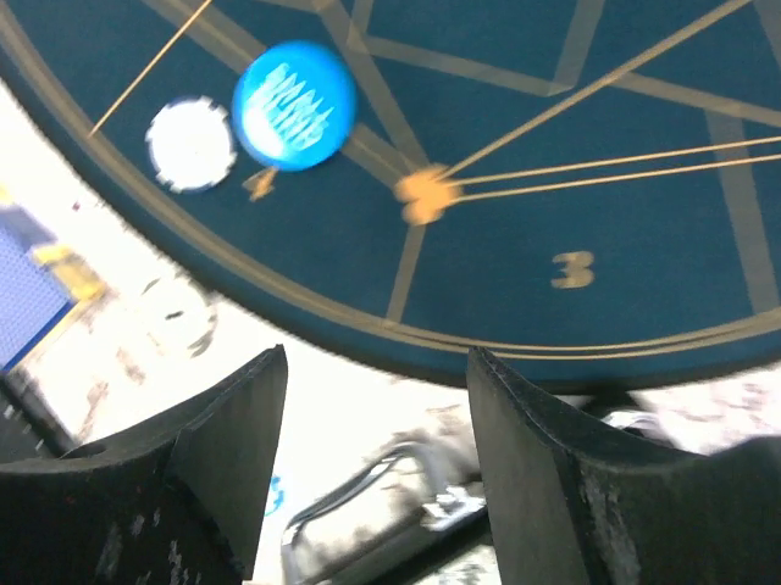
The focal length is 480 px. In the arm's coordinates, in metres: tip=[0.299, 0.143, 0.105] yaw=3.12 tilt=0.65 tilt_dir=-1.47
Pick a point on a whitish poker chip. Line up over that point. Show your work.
Whitish poker chip: pixel (188, 134)
Where the gripper would land: (399, 297)
Offset right in the picture ≈ -0.095 m
Offset up in the picture ≈ 0.077 m
Picture right, in the arm's axes = (cos(yaw), sin(yaw)) = (cos(3.12), sin(3.12)) = (-1.000, 0.022)
Picture up, in the arm's axes = (-sin(yaw), cos(yaw)) = (-0.022, -1.000)
Move = offset right · picture right + offset up · picture up = -0.095 · (-1.000, 0.022) + 0.077 · (-0.022, -1.000) = (0.093, -0.079) m
New position = tip + move = (0.299, 0.143) + (0.093, -0.079) = (0.392, 0.064) m
Distance to move = √(0.093² + (-0.079)²) = 0.122 m
Already lined up (within 0.02 m)? 0.122 ≥ 0.02, so no
